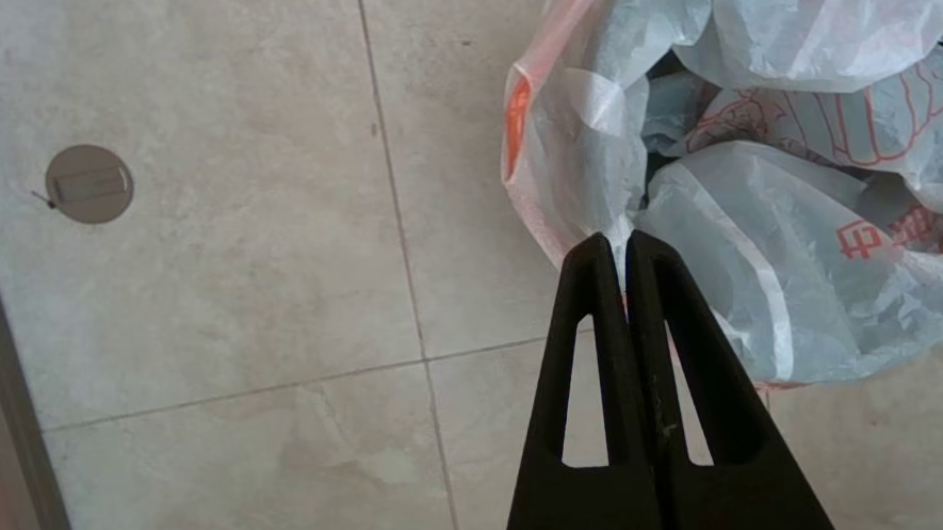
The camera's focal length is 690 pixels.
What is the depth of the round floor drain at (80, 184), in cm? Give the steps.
Actual size ~ 6.1 cm
Edge pixels: (46, 184), (132, 184)
Size in pixels = 132 - 46 = 86 px
Distance = focal length * actual size / size in pixels = 690 * 6.1 / 86 = 48.9 cm
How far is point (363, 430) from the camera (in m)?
0.593
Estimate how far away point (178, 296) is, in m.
0.550
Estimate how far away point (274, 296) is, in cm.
56.3
